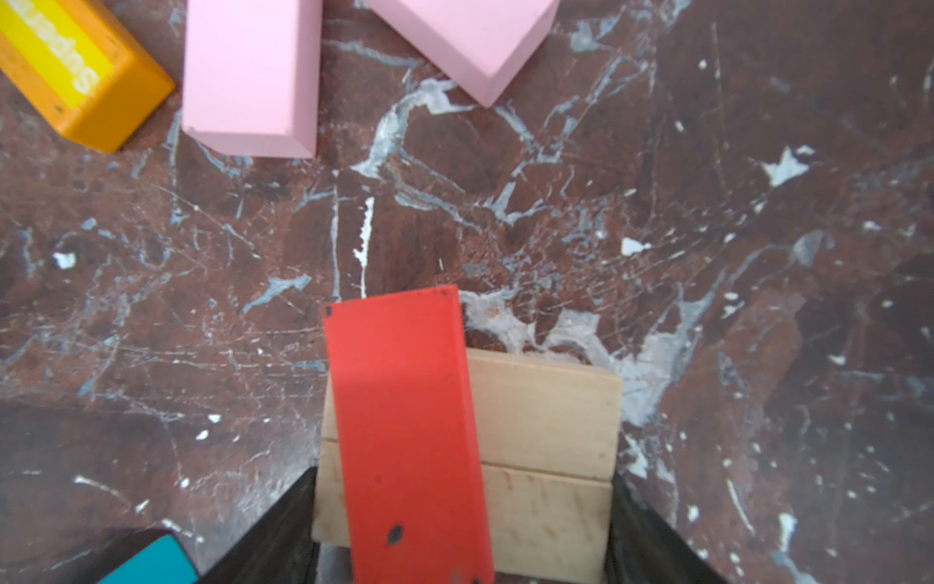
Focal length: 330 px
### Sweeping your gaze from the left side of the picture, which of the orange block at (73, 59) or the pink block at (251, 41) would you notice later?
The pink block

### To reach the orange block at (73, 59) starting at the pink block at (251, 41), which would be the wrong way to move in the image, left or right?
Right

